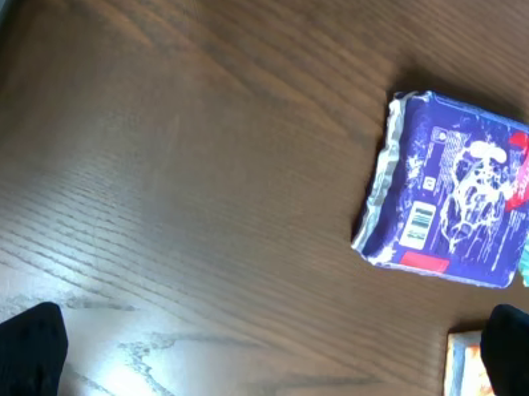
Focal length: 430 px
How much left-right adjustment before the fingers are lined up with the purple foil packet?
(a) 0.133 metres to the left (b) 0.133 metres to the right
b
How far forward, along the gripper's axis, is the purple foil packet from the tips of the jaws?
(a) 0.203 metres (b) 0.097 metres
a
